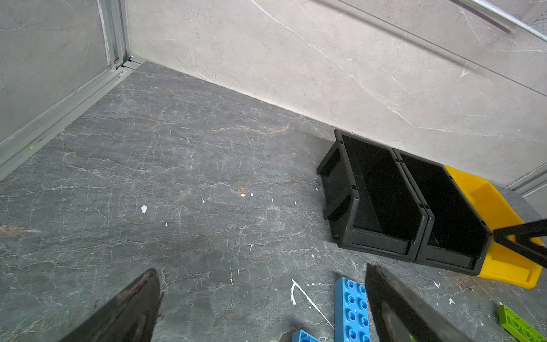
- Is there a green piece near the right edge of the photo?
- Yes, there is.
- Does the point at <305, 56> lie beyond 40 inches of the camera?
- nope
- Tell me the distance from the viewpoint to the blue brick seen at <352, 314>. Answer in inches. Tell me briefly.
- In camera coordinates, the blue brick seen at <352, 314> has a depth of 9.9 inches.
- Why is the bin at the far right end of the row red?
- It's yellow, not red.
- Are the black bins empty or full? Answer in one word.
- Empty
